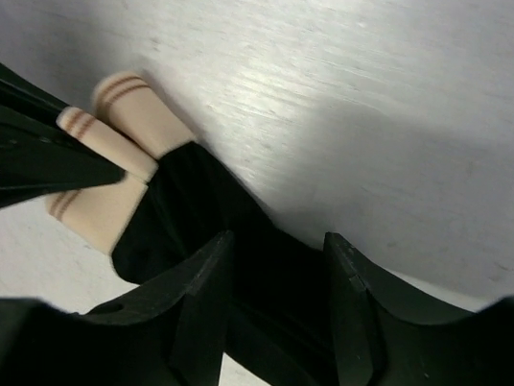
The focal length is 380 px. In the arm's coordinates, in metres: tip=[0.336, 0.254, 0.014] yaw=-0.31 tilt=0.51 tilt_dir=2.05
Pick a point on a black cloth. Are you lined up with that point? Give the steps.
Black cloth: pixel (215, 215)
Where the gripper would land: (275, 228)
Error right in the image: about -0.023 m
Error up in the image: about 0.004 m
Image right, in the arm's axes = (cos(yaw), sin(yaw)) = (cos(-0.31), sin(-0.31)) = (0.952, -0.305)
Image up, in the arm's axes = (-sin(yaw), cos(yaw)) = (0.305, 0.952)
Move = error right * image right + error up * image up = -0.023 * (0.952, -0.305) + 0.004 * (0.305, 0.952) = (-0.021, 0.011) m
Target = tip + move = (0.336, 0.254) + (-0.021, 0.011) = (0.315, 0.265) m
Length of the move = sqrt((-0.021)^2 + 0.011^2) = 0.024 m
Lined up (within 0.02 m)? 0.024 >= 0.02, so no
